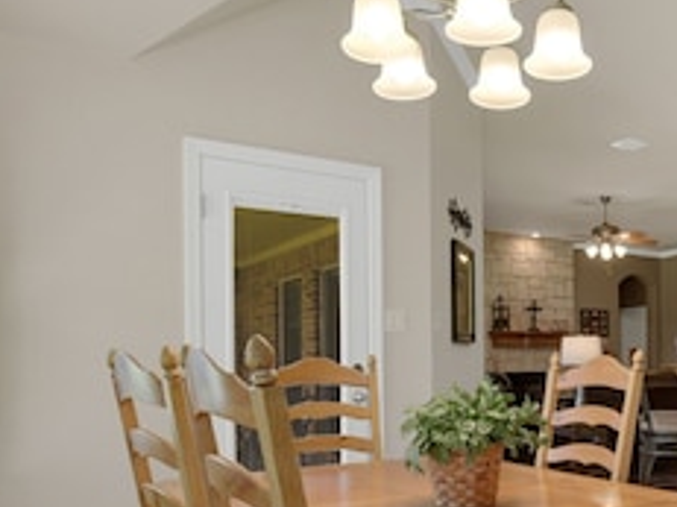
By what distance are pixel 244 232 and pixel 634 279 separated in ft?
27.2

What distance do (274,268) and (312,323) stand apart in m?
0.31

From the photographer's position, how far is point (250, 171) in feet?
12.4

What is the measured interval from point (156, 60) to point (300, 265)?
103 cm

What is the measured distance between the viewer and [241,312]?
374cm

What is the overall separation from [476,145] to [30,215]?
7.66 ft

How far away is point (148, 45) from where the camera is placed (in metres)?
3.55

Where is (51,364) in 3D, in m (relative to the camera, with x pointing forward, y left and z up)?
(3.37, 1.08, -0.47)

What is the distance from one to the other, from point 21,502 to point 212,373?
2436mm

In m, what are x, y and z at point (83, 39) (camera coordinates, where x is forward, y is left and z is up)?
(3.53, 0.93, 0.80)

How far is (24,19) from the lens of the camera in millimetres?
3405

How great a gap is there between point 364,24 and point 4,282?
1969 mm

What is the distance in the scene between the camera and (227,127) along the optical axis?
12.4ft

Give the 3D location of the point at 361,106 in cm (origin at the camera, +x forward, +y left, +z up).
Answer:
(405, -16, 69)

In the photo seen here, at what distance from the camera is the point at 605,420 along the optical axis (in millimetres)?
2030

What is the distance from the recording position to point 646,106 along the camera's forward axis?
5.16m

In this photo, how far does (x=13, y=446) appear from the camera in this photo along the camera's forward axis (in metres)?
3.27

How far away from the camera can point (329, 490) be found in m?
1.99
